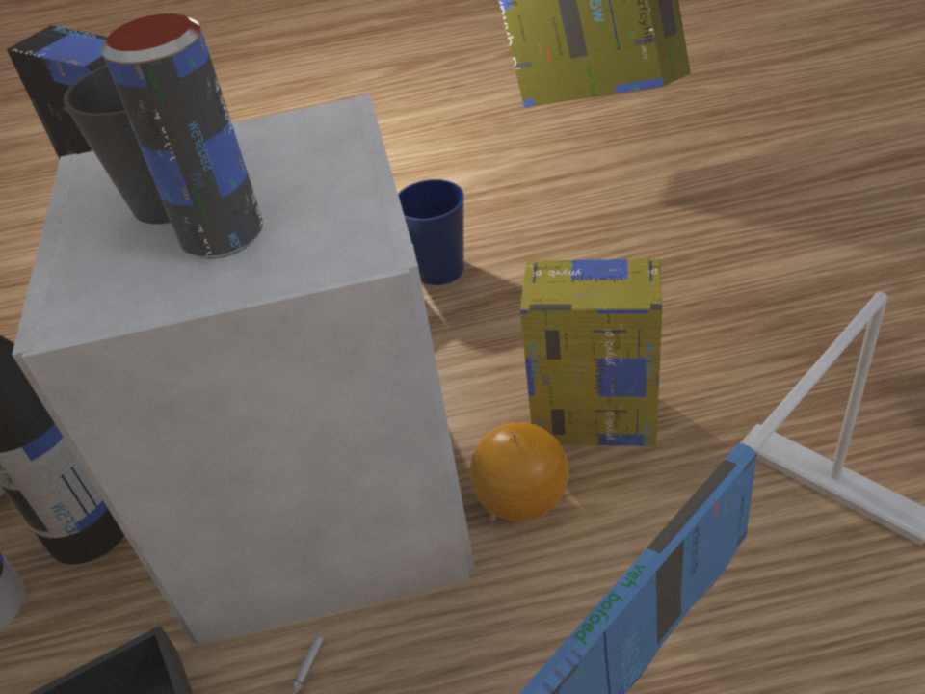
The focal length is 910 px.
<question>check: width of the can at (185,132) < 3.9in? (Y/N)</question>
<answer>Y</answer>
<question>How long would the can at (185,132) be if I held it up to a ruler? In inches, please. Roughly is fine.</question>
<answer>5in</answer>
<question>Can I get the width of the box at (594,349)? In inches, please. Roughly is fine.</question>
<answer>4in</answer>
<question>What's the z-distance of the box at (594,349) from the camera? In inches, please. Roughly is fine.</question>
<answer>29in</answer>
